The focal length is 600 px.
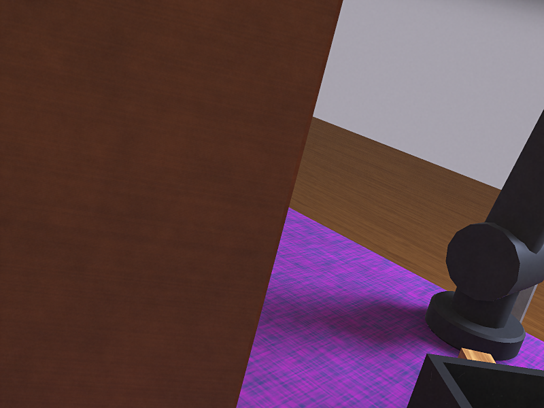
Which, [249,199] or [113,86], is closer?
[113,86]

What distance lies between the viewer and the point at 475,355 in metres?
0.721

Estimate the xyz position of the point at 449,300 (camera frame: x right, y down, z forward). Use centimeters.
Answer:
(25.5, 13.9, 86.3)

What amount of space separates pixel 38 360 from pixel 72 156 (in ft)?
0.471

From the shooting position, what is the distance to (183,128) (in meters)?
0.361

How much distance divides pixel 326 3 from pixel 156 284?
20.6cm

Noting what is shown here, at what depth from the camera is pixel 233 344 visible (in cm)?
42.4

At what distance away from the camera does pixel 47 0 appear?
32.1cm

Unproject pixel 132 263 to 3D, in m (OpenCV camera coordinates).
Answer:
(-0.090, 0.038, 0.386)

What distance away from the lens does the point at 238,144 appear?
372 mm

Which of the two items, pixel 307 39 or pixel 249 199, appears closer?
pixel 307 39

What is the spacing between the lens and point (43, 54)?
330mm

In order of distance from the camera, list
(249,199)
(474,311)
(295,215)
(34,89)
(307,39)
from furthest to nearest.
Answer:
(295,215) → (474,311) → (249,199) → (307,39) → (34,89)

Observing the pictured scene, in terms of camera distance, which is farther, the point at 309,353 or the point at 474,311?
the point at 474,311

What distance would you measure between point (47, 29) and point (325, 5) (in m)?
0.157

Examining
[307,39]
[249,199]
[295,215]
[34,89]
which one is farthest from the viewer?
[295,215]

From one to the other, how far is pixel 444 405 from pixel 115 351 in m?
0.326

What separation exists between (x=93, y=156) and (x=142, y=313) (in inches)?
4.42

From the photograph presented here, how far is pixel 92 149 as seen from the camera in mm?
354

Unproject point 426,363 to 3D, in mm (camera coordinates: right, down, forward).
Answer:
(158, 164, 616)

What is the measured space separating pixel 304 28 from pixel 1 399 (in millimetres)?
312

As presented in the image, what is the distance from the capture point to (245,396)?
0.603 meters

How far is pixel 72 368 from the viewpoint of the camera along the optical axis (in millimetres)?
404
